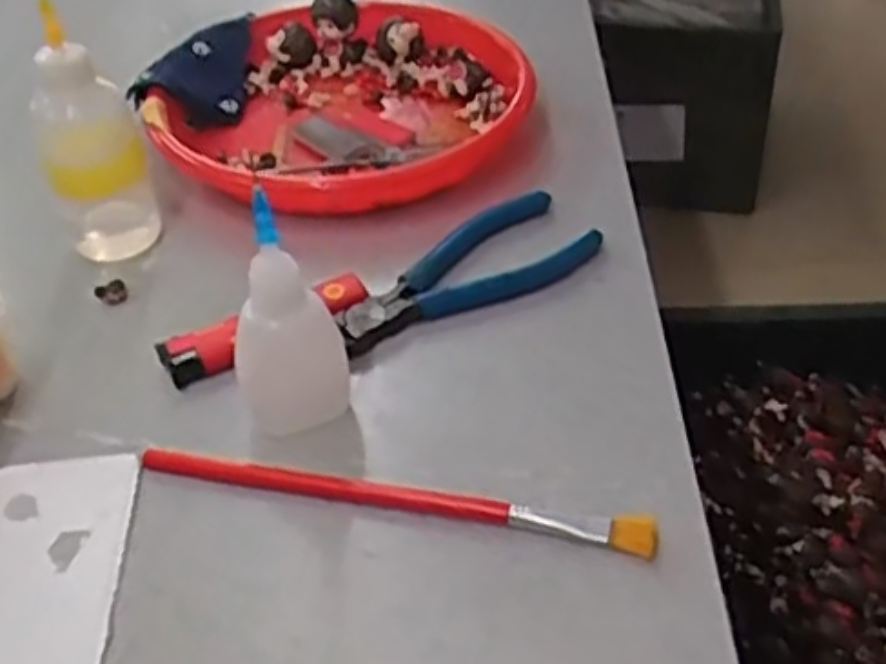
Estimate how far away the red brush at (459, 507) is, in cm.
33.2
